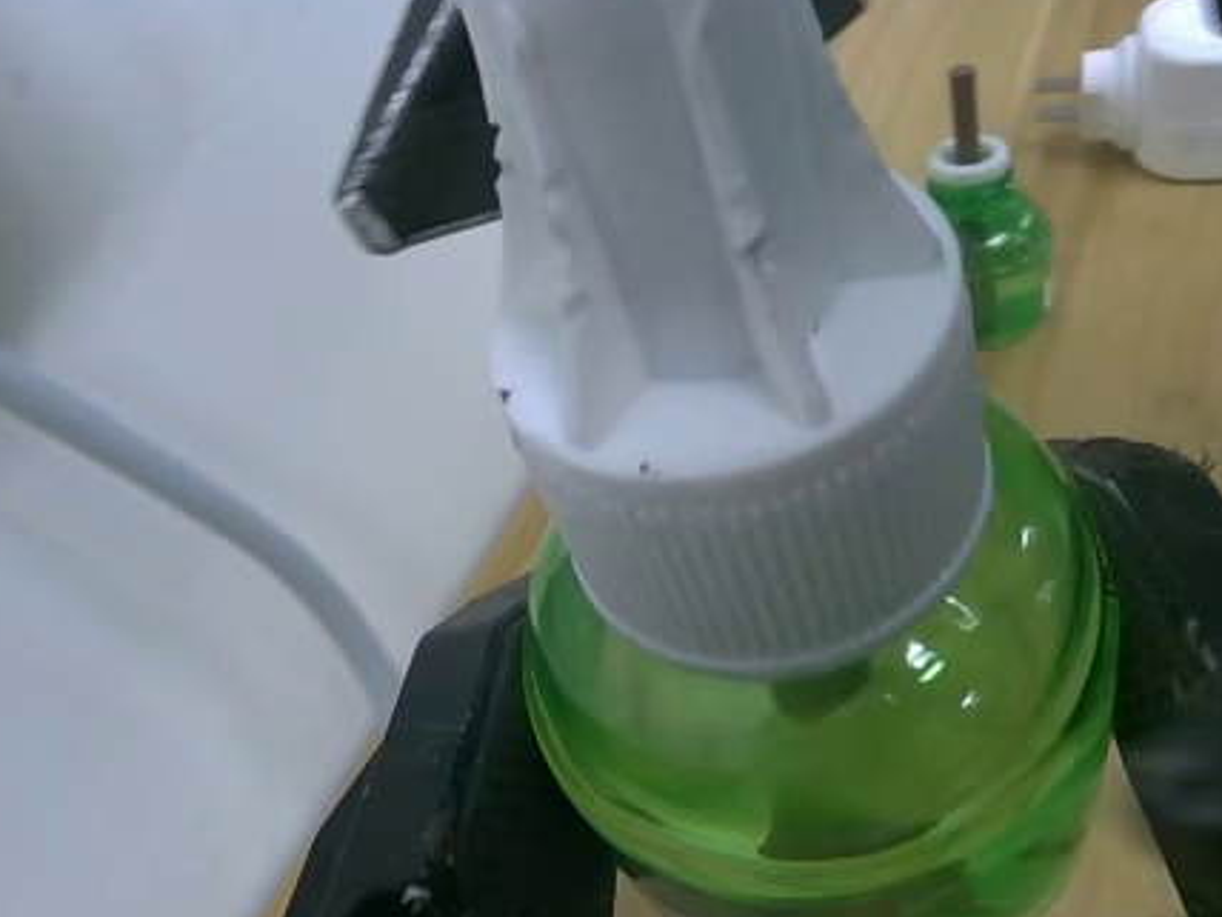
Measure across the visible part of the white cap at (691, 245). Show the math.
Real span ≈ 2.4 cm
Opposite edges: (507, 278), (929, 204)
Span in pixels = √((929 − 507)² + (278 − 204)²) = 428 px
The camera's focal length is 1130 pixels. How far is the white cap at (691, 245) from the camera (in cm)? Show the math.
Distance = focal length × real span / span in pixels = 1130 × 2.4 / 428 = 6.3 cm
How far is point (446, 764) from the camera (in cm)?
7.1
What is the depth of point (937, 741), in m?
0.072
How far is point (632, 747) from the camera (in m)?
0.073
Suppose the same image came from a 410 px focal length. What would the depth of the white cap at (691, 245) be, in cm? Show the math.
Distance = focal length × real span / span in pixels = 410 × 2.4 / 428 = 2.3 cm
